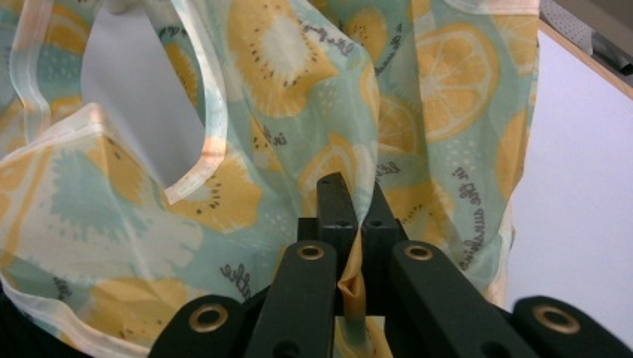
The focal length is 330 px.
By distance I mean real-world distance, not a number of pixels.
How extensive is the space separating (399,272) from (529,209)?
229 millimetres

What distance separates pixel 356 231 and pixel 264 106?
5.9 centimetres

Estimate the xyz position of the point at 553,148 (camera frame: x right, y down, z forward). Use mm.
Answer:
(210, -27, 286)

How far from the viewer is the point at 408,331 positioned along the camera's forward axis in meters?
0.066

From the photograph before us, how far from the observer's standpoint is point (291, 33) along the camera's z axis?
10.3 centimetres

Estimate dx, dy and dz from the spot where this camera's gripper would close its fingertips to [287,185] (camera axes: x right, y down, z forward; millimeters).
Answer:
(-20, -4, 14)

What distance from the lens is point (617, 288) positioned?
0.225m

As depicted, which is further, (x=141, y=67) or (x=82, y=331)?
(x=141, y=67)

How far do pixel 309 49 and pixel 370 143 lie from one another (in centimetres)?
3.5

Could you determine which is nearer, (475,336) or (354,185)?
(475,336)

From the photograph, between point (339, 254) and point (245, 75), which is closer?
point (339, 254)

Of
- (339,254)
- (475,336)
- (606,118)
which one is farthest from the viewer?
(606,118)

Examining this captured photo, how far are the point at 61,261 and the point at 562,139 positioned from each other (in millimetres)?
365

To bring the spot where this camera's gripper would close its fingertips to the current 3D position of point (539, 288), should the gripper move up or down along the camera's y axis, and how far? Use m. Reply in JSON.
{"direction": "down", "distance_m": 0.066}

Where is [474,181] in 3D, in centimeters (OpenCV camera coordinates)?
(5.6, 0.1, 11.4)

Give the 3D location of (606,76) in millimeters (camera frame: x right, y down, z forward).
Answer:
(349, -122, 386)

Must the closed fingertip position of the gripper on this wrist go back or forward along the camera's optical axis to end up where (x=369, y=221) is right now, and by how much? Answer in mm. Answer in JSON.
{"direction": "back", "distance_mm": 31}

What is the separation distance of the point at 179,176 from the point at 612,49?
2132 millimetres

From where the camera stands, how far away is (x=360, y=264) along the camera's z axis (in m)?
0.080

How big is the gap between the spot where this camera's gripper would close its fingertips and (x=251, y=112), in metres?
0.047

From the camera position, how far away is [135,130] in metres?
0.202

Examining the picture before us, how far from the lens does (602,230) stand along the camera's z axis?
249mm

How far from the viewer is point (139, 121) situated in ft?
0.677

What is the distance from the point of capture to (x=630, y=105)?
351 mm

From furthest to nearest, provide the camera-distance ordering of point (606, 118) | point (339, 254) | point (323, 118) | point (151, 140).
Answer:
point (606, 118), point (151, 140), point (323, 118), point (339, 254)

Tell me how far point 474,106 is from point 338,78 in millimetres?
51

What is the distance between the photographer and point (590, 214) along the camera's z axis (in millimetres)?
255
